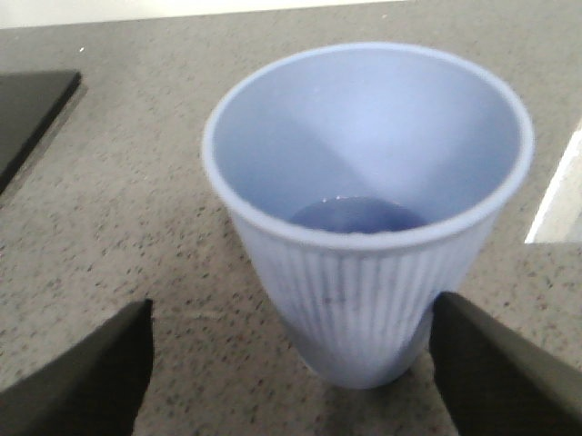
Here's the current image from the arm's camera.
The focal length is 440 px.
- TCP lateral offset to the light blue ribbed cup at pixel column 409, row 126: Right: 4 cm
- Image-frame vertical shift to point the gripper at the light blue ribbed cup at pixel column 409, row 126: Up
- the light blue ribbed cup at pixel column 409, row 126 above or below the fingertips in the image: Above
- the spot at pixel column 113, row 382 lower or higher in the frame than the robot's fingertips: Lower
